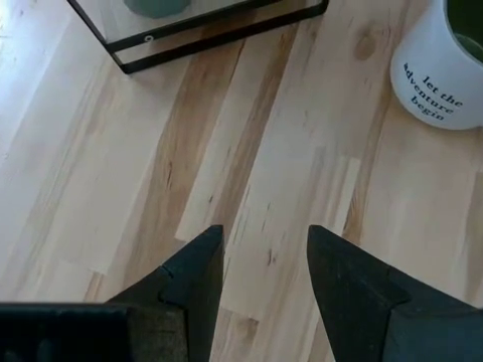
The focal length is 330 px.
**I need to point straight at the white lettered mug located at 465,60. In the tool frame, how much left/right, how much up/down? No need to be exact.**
It's 13 cm to the right and 6 cm up in the gripper's frame.

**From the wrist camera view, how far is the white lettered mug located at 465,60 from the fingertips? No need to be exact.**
Around 19 cm, I'd say.

